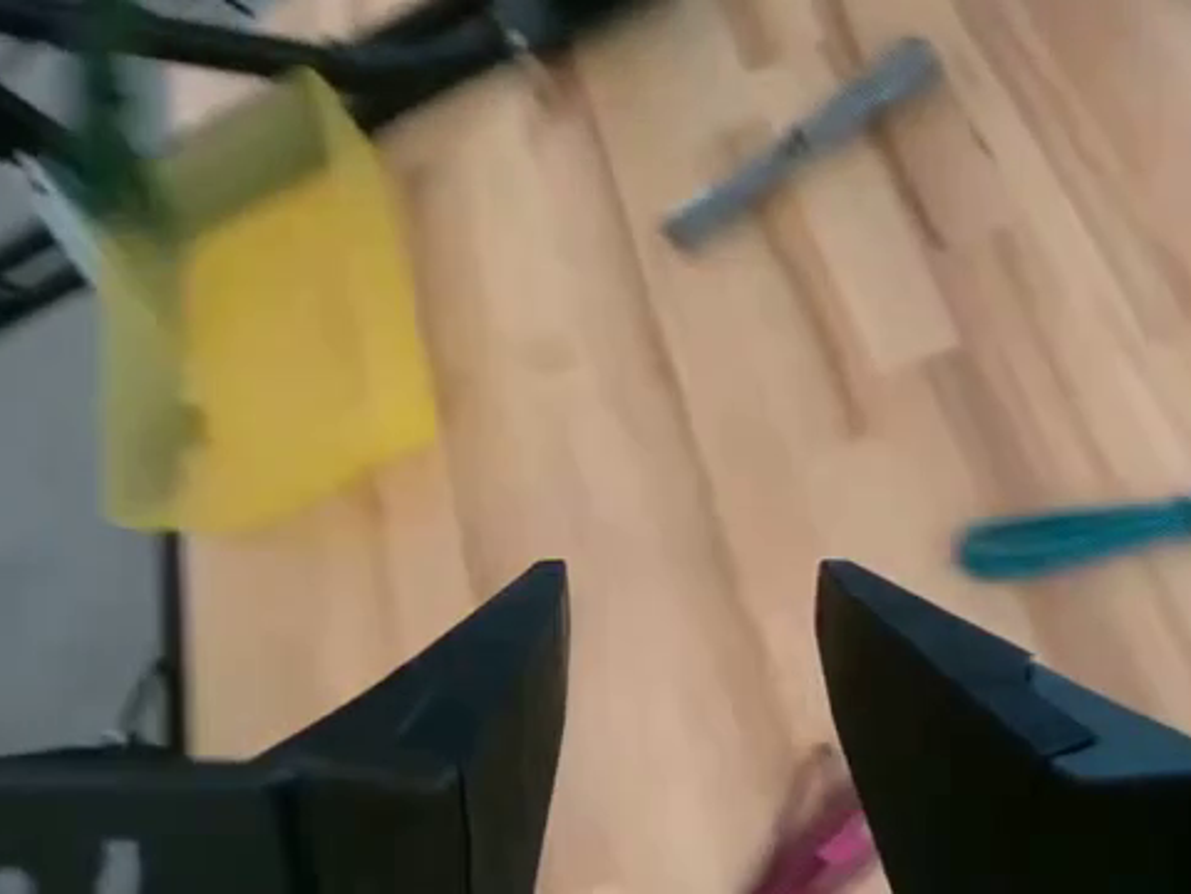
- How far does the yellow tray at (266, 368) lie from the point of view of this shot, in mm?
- 529 mm or so.
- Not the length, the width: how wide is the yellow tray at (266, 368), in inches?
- About 7.9 in across.
